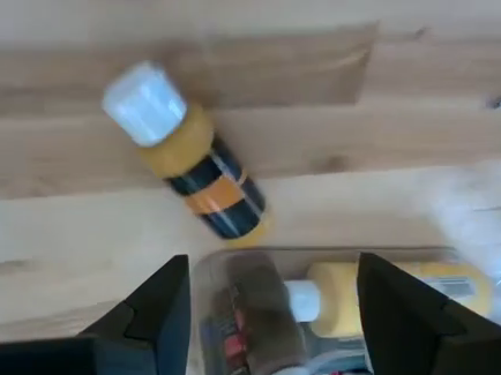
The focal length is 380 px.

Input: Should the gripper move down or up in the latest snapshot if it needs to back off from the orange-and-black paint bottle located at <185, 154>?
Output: Down.
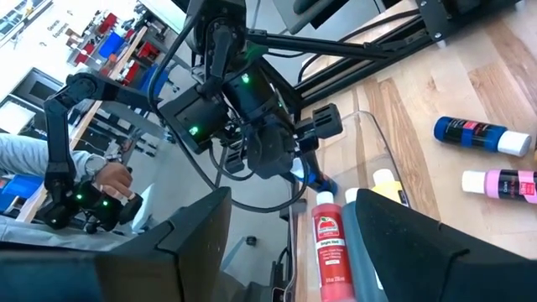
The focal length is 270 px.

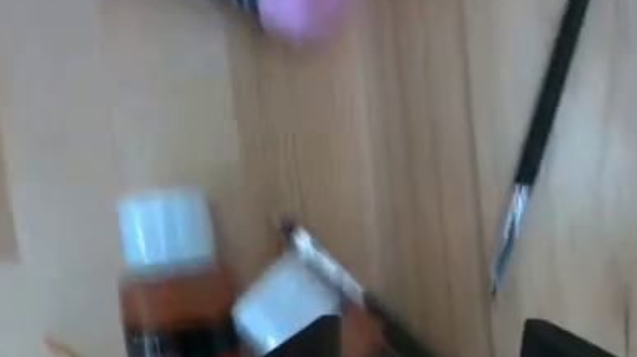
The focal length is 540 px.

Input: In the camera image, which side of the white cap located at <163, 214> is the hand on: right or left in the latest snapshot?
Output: Right.
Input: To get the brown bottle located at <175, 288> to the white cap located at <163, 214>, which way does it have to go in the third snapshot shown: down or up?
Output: Up.
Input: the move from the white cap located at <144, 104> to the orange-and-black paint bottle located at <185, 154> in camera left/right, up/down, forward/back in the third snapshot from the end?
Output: 1.5 cm right, 1.8 cm down, 1.4 cm forward.
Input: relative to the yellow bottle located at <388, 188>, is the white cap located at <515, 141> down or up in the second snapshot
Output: Up.
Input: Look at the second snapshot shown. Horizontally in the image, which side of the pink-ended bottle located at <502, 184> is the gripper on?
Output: Left.
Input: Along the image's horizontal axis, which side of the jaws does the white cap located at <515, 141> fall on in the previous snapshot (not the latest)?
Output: Right.
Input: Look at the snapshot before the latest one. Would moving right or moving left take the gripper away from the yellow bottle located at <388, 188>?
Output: Left.
